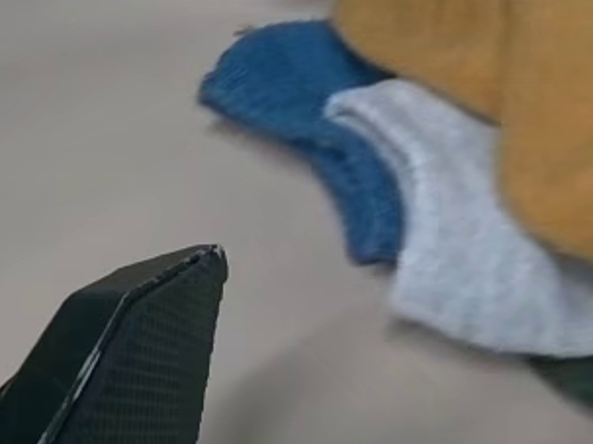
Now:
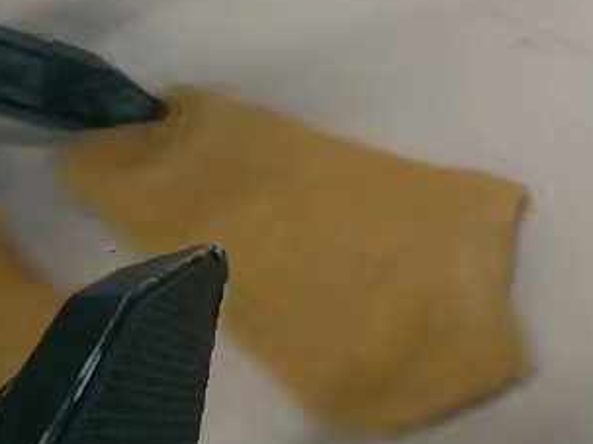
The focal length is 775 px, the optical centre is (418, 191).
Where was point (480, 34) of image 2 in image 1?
out of view
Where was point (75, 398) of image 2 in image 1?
on the gripper
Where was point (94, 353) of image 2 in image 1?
on the gripper
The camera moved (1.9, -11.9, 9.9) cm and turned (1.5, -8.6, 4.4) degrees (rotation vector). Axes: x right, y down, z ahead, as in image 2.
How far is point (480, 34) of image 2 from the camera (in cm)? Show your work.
In image 1: out of view, so can't triangulate
Estimated depth ~ 29.8 cm
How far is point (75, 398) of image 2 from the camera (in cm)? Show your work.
In image 1: it moves with the camera, so can't triangulate
Estimated depth ~ 6.4 cm
